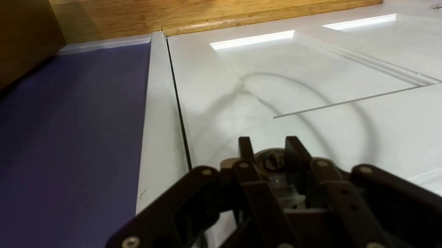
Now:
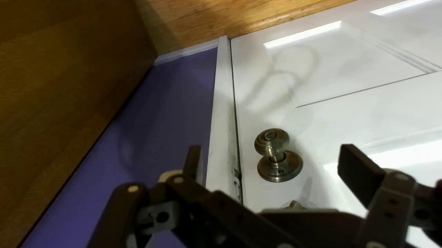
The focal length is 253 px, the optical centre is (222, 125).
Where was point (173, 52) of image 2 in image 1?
[89, 43]
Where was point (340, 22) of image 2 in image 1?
[293, 31]
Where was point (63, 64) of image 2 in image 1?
out of view
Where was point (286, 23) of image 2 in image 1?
[232, 27]
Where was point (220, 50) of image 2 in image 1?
[155, 46]
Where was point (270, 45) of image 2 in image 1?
[218, 46]
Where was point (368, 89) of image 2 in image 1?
[358, 100]
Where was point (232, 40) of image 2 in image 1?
[170, 37]
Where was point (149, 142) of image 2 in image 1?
[21, 167]
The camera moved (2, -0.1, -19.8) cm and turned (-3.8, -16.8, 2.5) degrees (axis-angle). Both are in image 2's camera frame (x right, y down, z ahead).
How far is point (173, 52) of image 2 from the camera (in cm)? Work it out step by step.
Same point in image 1: (89, 43)
Lens distortion: small
Corrected for the turn = (89, 43) rotated by (3.8, 16.8, -2.5) degrees = (168, 37)
Parallax in y = 37 - 52 = -15 px
Pixels from centre = 37 - 125 = -88 px
Depth = (focal length * move down - pixels from centre * move ahead) / parallax = (253 * (-0.1) - (-88) * (-19.8)) / (-15) = (-25.3 - 1742.4) / (-15) = -1767.7 / (-15) = 117.8 cm
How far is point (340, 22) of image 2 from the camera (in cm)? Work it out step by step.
Same point in image 1: (293, 31)
Lens distortion: small
Corrected for the turn = (293, 31) rotated by (3.8, 16.8, -2.5) degrees = (381, -9)
Parallax in x = 381 - 340 = 41 px
Pixels from centre = 381 - 222 = 159 px
Depth = (focal length * move right - pixels from centre * move ahead) / parallax = (253 * 2 - 159 * (-19.8)) / 41 = (506 - (-3148.2)) / 41 = 3654.2 / 41 = 89.1 cm
